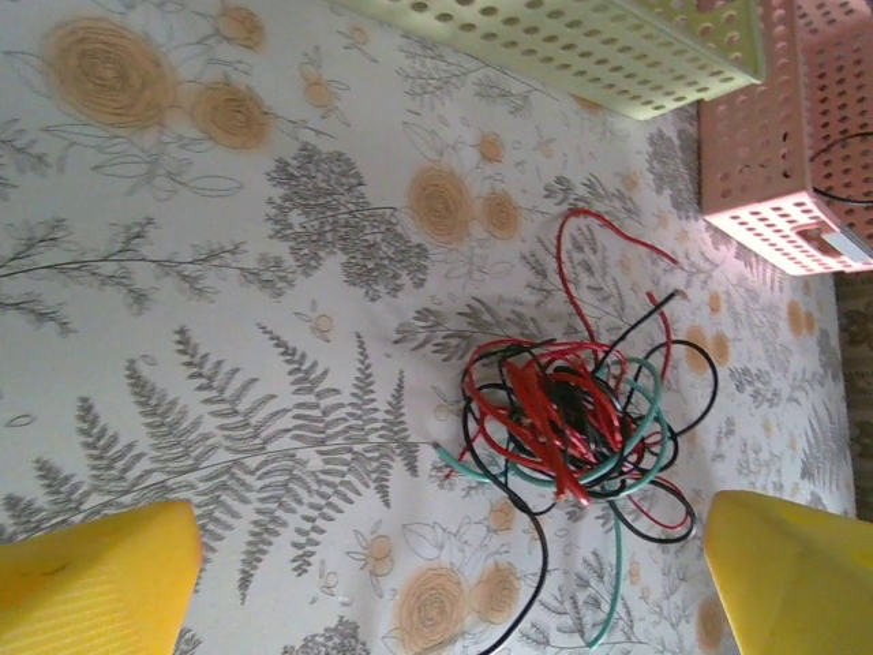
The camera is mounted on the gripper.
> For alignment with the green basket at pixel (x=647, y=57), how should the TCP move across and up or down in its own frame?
11.5 cm to the right and 7.9 cm up.
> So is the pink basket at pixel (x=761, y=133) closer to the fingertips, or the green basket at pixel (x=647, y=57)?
The green basket.
